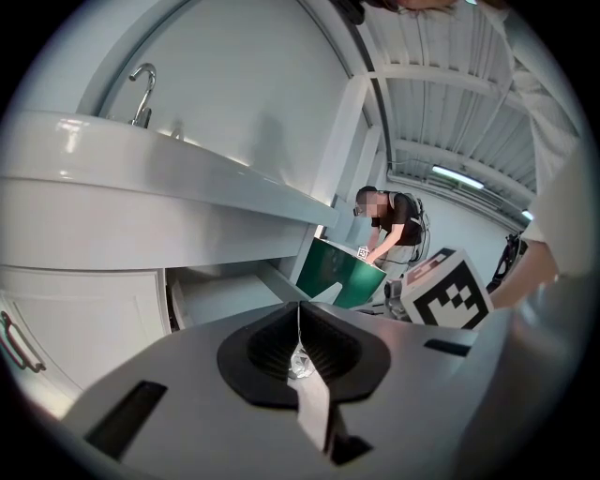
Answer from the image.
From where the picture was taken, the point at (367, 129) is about 69 inches away.
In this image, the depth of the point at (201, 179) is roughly 4 inches.
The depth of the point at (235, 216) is 7 inches.
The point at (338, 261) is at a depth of 20 inches.
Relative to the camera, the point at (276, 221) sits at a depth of 10 inches.
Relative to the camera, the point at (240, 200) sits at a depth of 6 inches.
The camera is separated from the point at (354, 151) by 66 inches.
